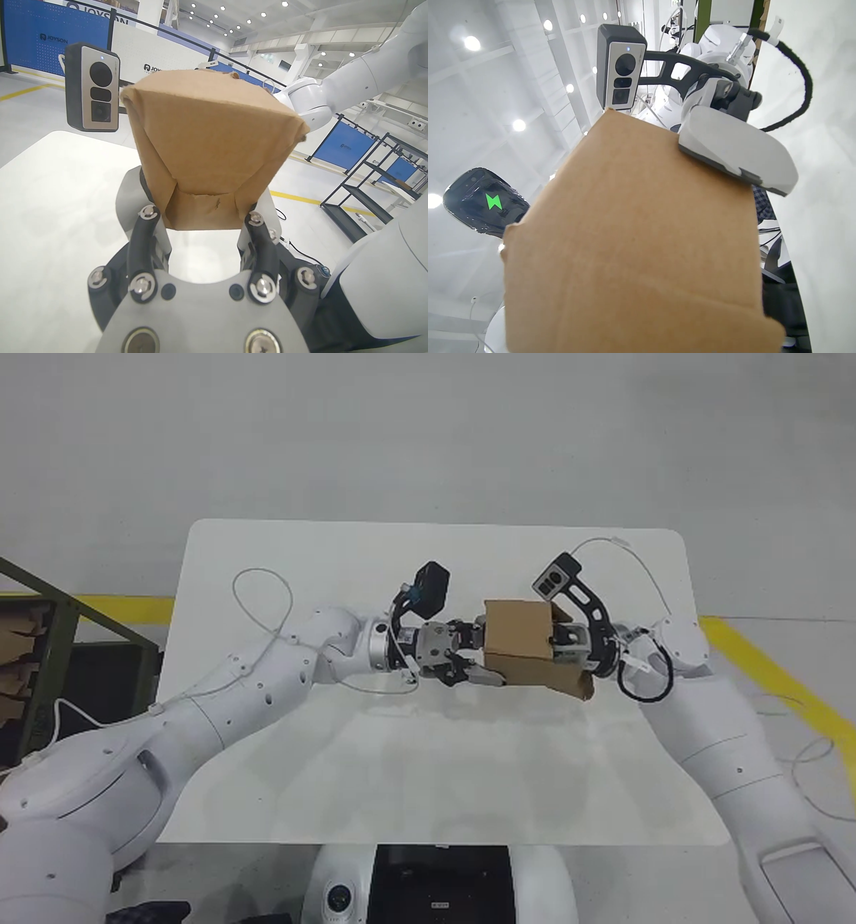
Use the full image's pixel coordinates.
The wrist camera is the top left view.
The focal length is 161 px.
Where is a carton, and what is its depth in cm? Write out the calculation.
Location: (207, 144)
Edge pixels: (121, 92), (262, 191)
Size in pixels = sqrt((262 - 121)^2 + (191 - 92)^2) = 172 px
True size: about 8.7 cm
Distance = focal length * true size / size in pixels = 161 * 8.7 / 172 = 8.1 cm
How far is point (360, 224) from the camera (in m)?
2.00
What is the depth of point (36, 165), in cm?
33.1
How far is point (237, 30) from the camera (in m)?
5.28
